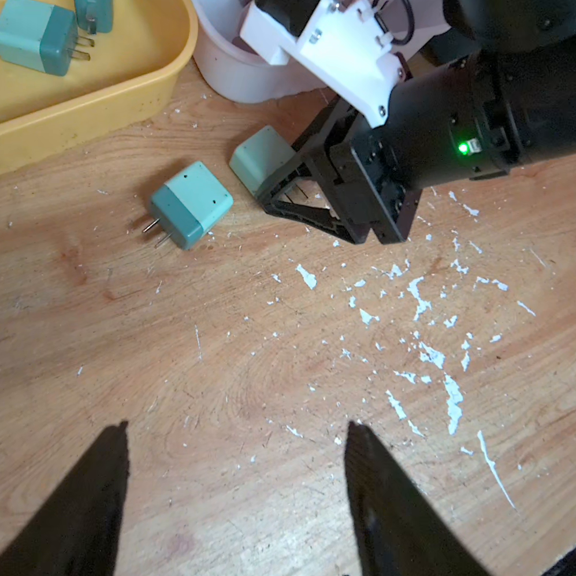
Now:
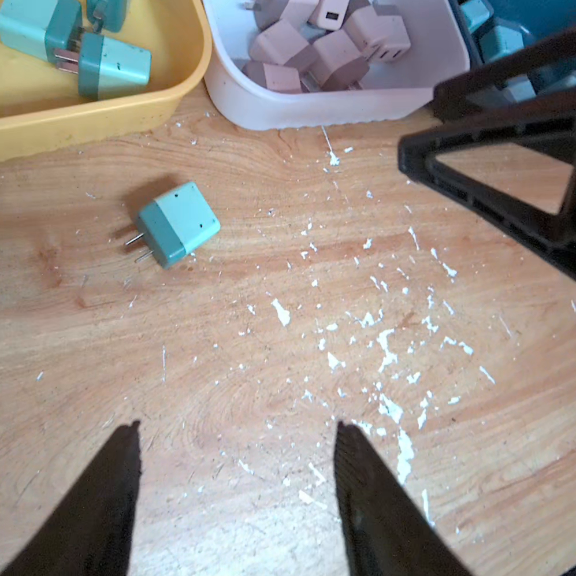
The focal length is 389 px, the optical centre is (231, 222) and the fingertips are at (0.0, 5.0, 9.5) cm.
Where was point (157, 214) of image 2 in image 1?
[169, 196]
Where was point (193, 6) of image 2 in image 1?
out of view
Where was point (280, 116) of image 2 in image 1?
[275, 85]
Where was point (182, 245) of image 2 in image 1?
[198, 223]
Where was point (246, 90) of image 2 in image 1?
[238, 61]
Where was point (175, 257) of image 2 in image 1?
[193, 236]
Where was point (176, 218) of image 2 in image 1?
[188, 197]
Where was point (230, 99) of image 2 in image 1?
[224, 76]
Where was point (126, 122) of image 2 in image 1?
[125, 111]
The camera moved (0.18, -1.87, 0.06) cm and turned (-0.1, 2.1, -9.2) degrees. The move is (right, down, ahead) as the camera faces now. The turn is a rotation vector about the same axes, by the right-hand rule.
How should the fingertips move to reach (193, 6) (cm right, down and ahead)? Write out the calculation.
Same point in image 1: out of view, so can't triangulate
Depth ≈ 26.6 cm
Right of the camera ≈ -2.6 cm
Down from the camera ≈ -13.9 cm
Offset = (right, down, depth) − fingertips = (-2.6, -13.9, 26.6) − (0.0, 5.0, 9.5) = (-2.6, -18.9, 17.1) cm
Is that point where the fingertips would close? no
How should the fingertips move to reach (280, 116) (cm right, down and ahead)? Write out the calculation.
Same point in image 1: (275, 85)
Lens distortion: small
Corrected for the turn = (275, 85) rotated by (0.1, -2.1, 9.2) degrees = (282, 92)
Disparity in y = 92 − 116 = -24 px
Pixels from centre = 92 − 222 = -130 px
Depth = (focal length × move down − pixels from centre × move ahead) ÷ disparity = (389 × (-1.87) − (-130) × 0.06) ÷ (-24) = (-727.43 − (-7.8)) ÷ (-24) = -719.63 ÷ (-24) = 30.0 cm
Right of the camera ≈ 3.8 cm
Down from the camera ≈ -7.6 cm
Offset = (right, down, depth) − fingertips = (3.8, -7.6, 30.0) − (0.0, 5.0, 9.5) = (3.8, -12.6, 20.5) cm
Is that point where the fingertips would close? no
